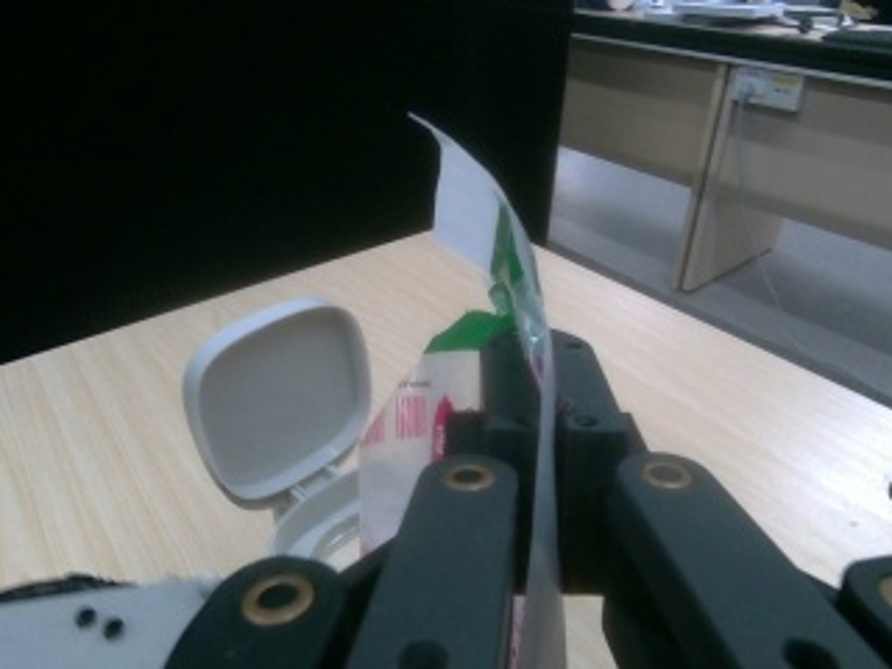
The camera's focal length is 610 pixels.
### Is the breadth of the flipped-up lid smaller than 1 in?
no

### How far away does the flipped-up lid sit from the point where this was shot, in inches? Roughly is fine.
roughly 9 in

